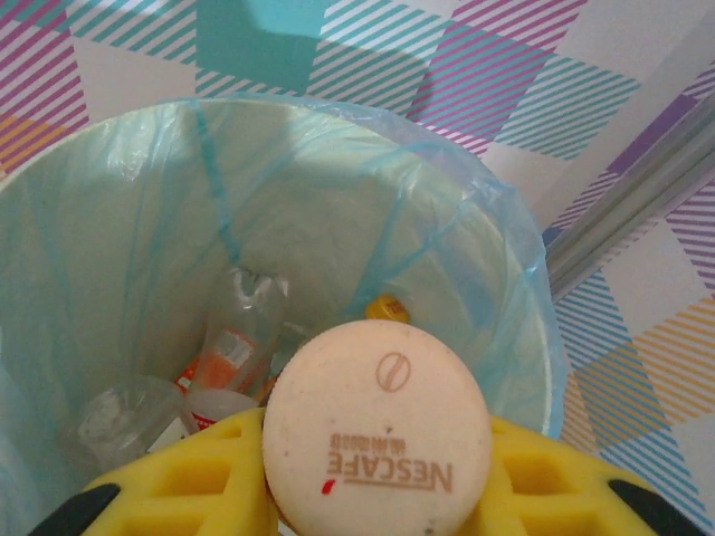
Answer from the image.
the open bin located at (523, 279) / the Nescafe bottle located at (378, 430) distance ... 20 centimetres.
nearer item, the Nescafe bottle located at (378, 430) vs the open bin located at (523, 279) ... The Nescafe bottle.
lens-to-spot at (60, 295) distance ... 23 centimetres.
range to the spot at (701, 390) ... 37 centimetres.
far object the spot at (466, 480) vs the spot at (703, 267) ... The spot at (703, 267).
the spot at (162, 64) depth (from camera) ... 34 centimetres.
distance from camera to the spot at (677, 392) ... 39 centimetres.
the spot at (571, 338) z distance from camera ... 52 centimetres.
